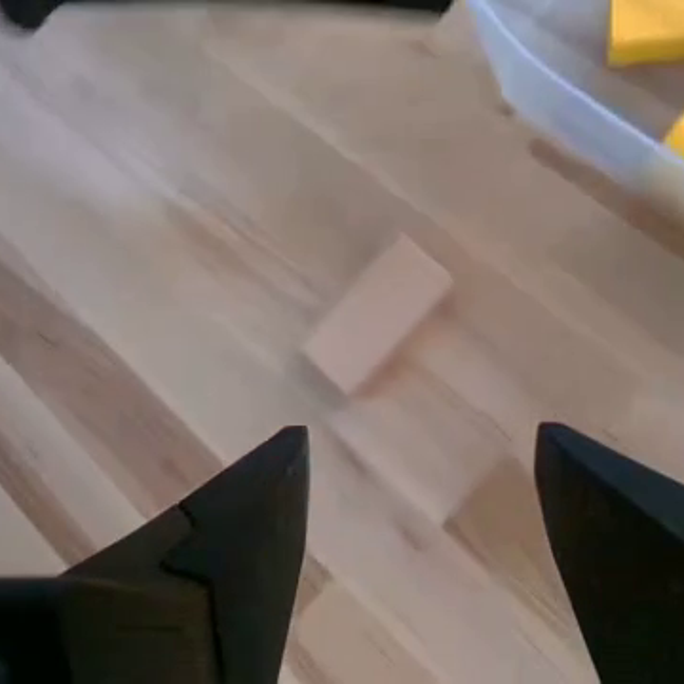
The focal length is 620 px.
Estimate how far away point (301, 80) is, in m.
0.278
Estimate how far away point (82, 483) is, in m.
0.284
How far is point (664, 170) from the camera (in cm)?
21.1
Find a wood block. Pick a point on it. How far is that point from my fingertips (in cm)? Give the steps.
Where the fingertips would meet: pixel (429, 449), depth ≈ 10.9 cm
Wood block: pixel (403, 285), depth ≈ 23.9 cm
Ahead = object depth - fingertip depth = 23.9 - 10.9 = 13.0 cm
Right of the fingertips ≈ 0.3 cm
Down from the fingertips ≈ -4.1 cm
Total distance = √(ahead² + right² + down²) = √(13.0² + 0.3² + (-4.1)²) = 13.6 cm
